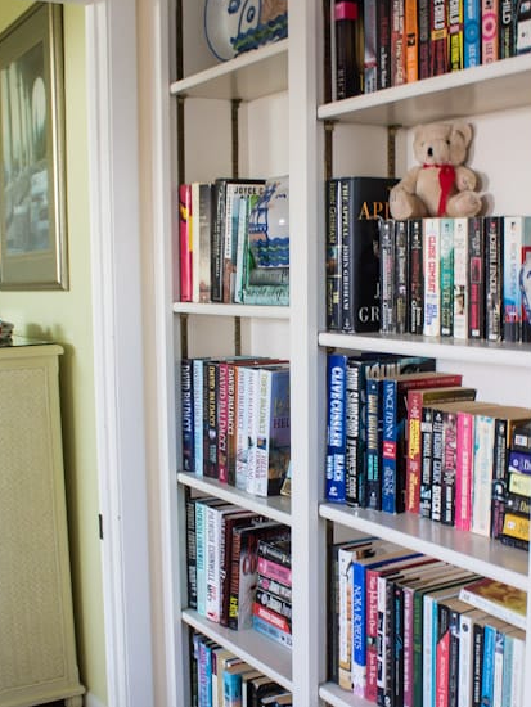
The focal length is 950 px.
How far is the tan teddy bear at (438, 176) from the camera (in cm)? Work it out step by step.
Edges: (438, 122), (438, 217)
True size ≈ 15.2 cm
Size in pixels = 217 - 122 = 95 px
Distance from the camera = focal length * true size / size in pixels = 950 * 15.2 / 95 = 152.0 cm
